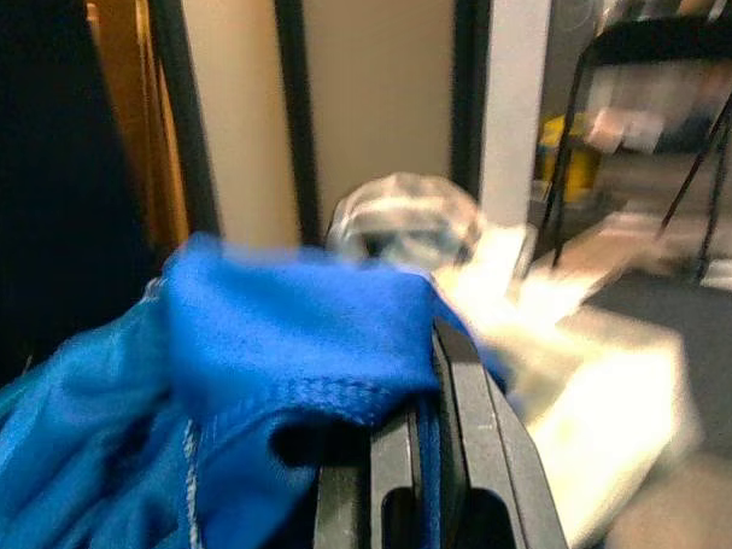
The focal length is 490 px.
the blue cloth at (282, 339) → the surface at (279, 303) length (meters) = 0.011
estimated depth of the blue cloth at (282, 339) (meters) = 0.084
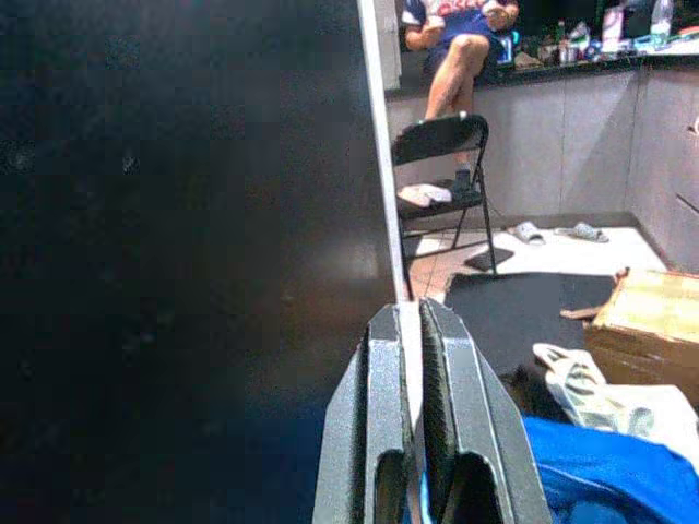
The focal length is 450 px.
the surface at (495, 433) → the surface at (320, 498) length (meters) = 0.028
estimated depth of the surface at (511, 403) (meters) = 0.076
